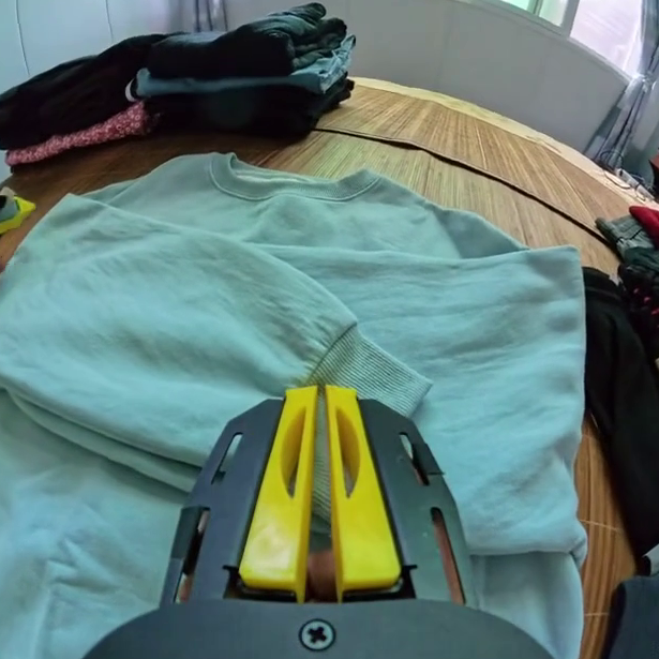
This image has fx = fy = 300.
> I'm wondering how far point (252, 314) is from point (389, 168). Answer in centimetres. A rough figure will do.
Around 28 centimetres.
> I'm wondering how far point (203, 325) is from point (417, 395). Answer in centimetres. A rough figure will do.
Around 12 centimetres.
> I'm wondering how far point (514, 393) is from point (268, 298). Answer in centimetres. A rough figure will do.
Around 14 centimetres.
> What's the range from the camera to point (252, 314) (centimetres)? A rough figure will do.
Roughly 16 centimetres from the viewpoint.
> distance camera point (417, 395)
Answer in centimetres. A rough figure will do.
Its depth is about 14 centimetres.
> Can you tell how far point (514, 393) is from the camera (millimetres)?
I'd estimate 139 millimetres.
